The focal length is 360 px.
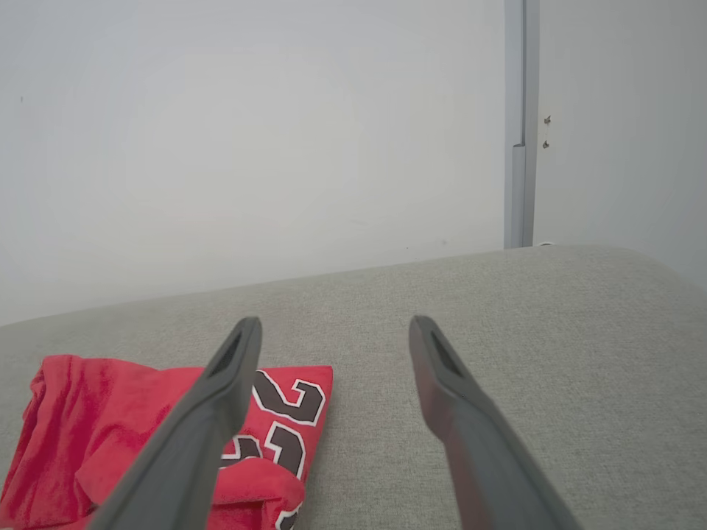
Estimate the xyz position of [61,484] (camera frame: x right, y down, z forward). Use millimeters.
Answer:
(-185, 140, 212)

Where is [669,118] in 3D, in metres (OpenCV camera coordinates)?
(0.502, -0.233, 0.600)

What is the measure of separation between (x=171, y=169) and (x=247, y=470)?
575mm

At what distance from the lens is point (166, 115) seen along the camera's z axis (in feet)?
1.897

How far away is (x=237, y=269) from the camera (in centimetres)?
70.9

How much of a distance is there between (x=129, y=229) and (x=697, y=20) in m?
0.980

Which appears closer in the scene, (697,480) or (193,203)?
(697,480)

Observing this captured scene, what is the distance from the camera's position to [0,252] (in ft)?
2.285

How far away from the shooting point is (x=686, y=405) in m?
0.243

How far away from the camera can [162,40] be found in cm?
52.9

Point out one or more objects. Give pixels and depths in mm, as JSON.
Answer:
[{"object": "garment", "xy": [113, 417], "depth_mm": 221}]

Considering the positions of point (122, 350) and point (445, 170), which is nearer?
point (122, 350)

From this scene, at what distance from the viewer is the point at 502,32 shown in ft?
1.748

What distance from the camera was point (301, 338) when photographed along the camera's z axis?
35.9 cm

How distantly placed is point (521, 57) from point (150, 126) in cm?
59.2

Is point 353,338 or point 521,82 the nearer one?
point 353,338

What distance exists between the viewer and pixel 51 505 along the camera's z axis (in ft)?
0.674

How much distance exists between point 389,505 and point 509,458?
0.611 ft
